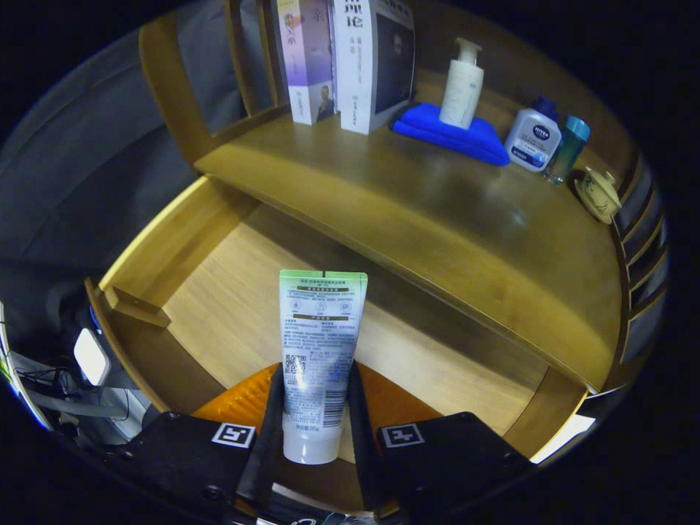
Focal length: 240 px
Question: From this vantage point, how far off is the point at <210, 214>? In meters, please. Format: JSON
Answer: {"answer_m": 0.238}

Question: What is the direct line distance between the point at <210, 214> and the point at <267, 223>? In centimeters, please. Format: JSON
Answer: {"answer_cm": 8.0}

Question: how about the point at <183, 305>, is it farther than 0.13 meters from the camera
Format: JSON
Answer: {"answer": true}

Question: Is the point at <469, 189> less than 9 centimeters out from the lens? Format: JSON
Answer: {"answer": false}

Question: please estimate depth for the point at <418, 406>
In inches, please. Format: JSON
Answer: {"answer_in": 3.3}

